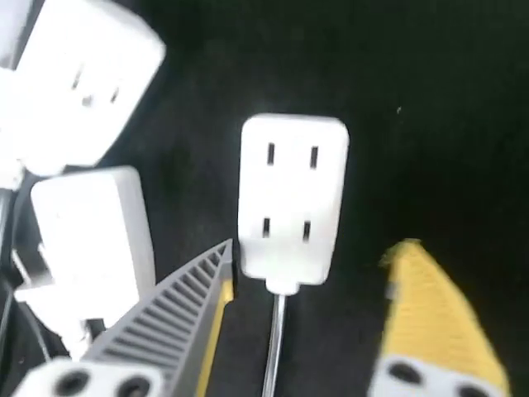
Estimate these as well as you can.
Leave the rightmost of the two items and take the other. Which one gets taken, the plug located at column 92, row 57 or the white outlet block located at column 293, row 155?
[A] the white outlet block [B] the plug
B
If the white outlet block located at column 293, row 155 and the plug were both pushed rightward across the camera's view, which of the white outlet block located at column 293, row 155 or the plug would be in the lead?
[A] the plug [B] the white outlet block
B
